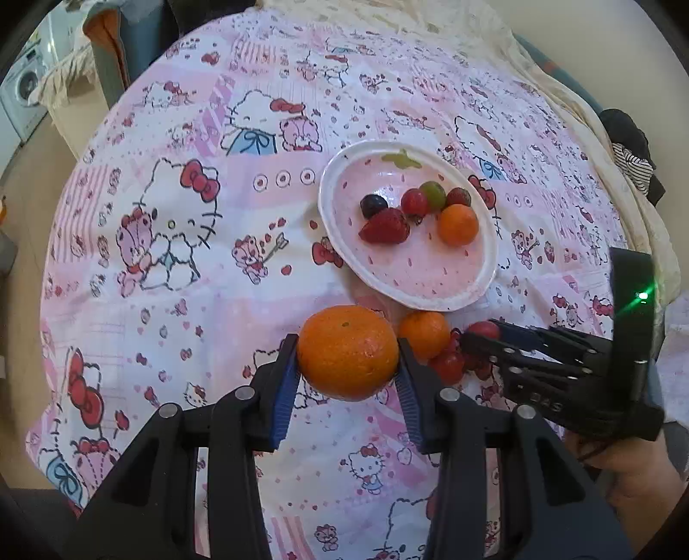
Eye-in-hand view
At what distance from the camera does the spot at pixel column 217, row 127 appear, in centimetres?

22.9

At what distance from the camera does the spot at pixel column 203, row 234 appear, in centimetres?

20.1

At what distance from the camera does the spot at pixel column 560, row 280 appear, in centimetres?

28.8

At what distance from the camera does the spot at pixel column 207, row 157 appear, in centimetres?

21.2

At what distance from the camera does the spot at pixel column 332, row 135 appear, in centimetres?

27.0

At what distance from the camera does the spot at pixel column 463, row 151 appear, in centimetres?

30.6

